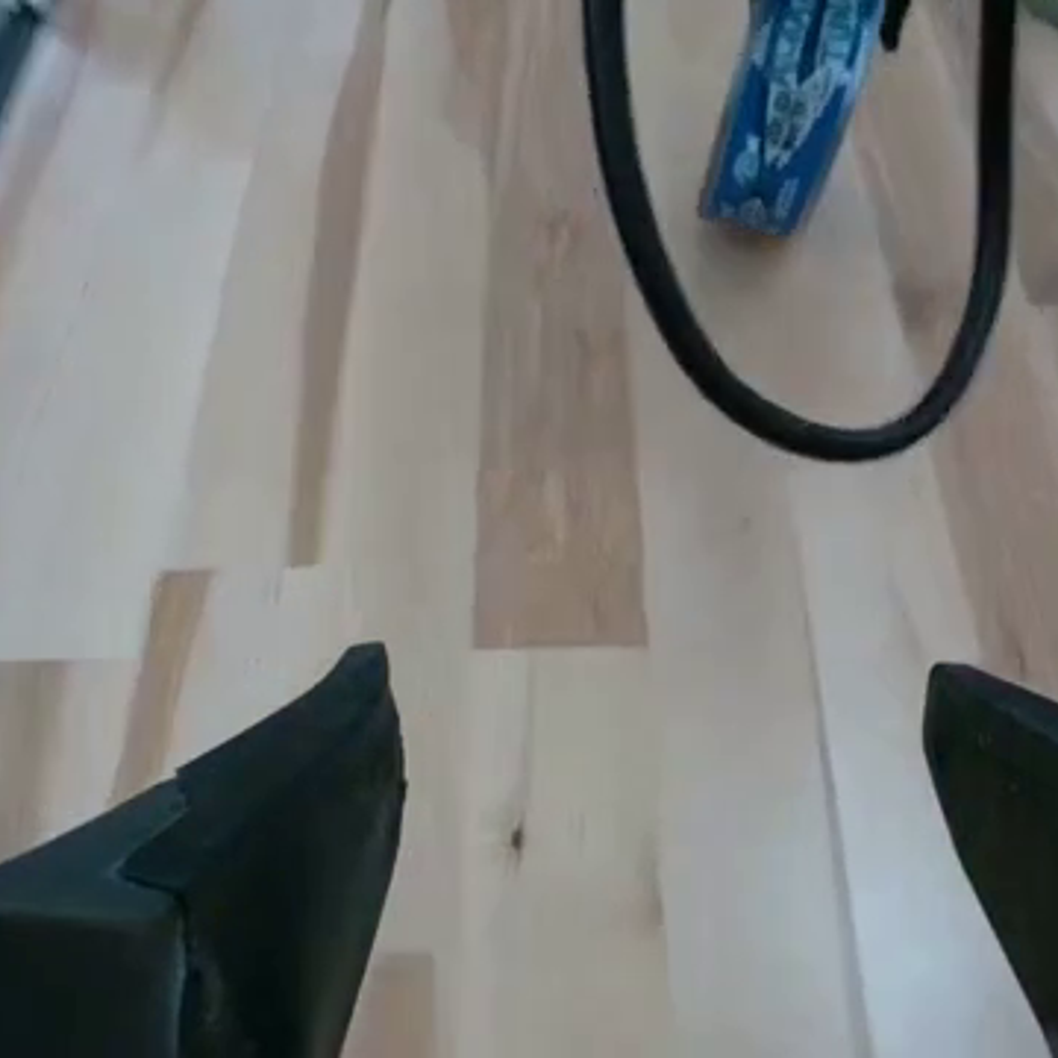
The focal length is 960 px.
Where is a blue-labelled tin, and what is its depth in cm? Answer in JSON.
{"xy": [797, 83], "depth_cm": 28.2}
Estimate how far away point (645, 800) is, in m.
0.234
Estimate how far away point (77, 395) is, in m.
0.299
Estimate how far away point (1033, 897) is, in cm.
8.6
